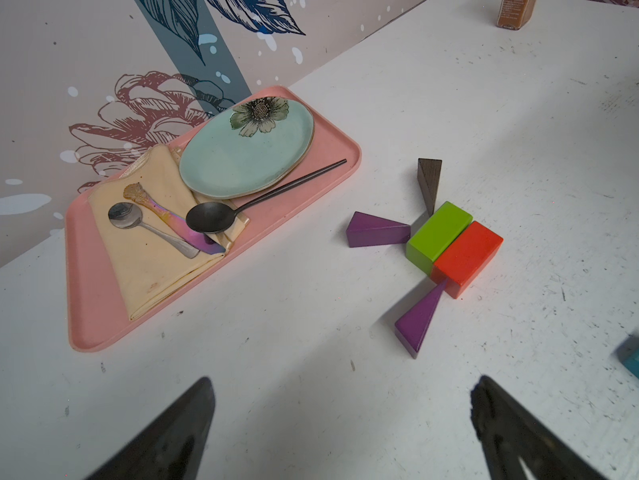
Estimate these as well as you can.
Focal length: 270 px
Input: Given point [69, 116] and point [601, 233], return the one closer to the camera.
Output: Point [601, 233]
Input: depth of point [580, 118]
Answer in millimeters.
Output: 302 mm
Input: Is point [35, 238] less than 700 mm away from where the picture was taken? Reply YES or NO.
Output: YES
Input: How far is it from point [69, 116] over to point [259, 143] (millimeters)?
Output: 247 mm
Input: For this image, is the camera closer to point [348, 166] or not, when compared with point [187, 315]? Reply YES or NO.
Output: NO
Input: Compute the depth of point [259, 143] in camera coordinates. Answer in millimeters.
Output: 407 mm
